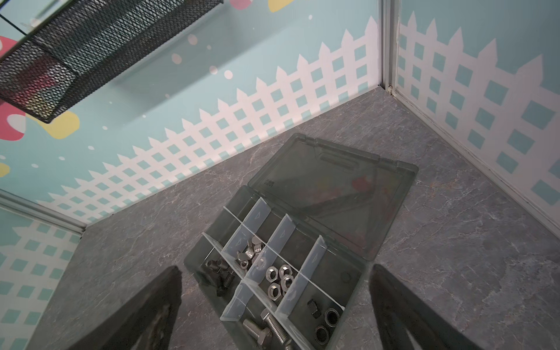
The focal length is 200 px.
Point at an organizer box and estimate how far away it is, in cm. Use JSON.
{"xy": [336, 273], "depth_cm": 32.6}
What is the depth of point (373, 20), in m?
0.47
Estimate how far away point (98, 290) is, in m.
0.53
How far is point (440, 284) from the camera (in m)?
0.27
